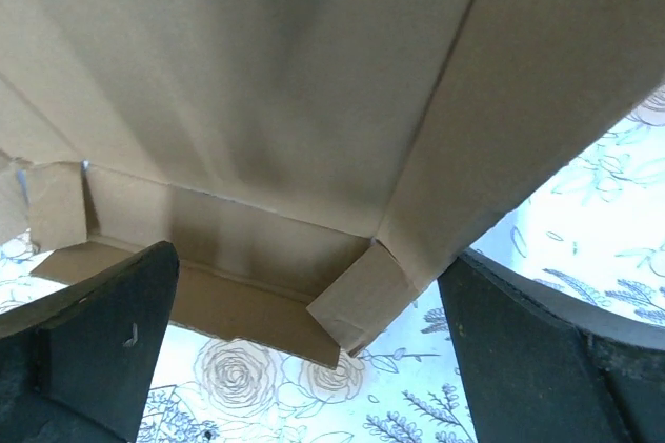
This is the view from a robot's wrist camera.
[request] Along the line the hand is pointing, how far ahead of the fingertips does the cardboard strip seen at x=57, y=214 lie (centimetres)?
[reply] about 3.9cm
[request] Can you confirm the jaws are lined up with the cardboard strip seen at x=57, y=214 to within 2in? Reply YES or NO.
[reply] NO
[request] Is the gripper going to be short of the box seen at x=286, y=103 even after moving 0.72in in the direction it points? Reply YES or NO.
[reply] NO
